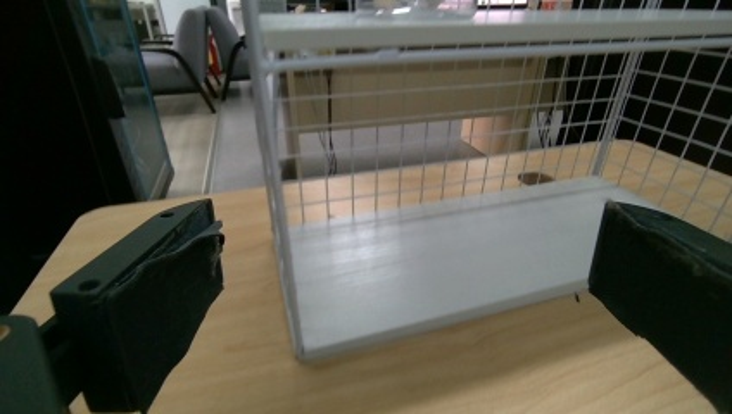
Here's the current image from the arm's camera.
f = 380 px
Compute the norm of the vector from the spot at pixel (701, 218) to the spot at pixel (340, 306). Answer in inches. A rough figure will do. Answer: about 17 inches
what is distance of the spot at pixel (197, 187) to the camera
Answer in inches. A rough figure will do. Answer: about 73 inches
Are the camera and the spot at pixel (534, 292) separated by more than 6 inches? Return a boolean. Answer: true
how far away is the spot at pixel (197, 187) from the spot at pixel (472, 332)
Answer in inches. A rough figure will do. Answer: about 72 inches
